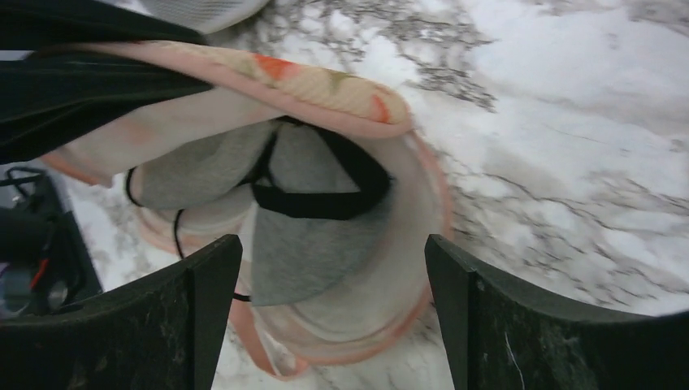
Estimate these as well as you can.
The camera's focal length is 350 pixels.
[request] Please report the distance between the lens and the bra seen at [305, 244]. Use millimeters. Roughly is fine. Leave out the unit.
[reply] 251
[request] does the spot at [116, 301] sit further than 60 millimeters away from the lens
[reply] Yes
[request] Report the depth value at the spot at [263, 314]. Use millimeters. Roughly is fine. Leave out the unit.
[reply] 269
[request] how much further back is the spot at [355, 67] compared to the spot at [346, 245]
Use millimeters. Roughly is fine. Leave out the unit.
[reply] 67
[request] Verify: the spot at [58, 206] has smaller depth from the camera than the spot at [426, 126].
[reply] No
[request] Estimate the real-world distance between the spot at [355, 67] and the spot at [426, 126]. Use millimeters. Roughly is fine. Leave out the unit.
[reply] 89
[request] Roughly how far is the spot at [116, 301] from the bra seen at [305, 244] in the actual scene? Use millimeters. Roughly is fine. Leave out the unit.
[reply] 175
